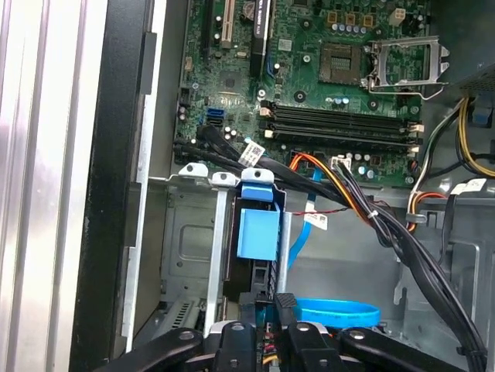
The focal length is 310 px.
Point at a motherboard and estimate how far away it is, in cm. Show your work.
Pixel: (279, 73)
Edges: (181, 75), (418, 95)
Span in the image = sqrt((418 - 181)^2 + (95 - 75)^2) = 238 px
Physical span: about 23.0 cm
Depth = focal length * physical span / span in the image = 310 * 23.0 / 238 = 30.0 cm
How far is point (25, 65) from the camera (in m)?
0.317
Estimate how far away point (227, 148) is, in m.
0.243
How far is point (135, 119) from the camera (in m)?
0.148
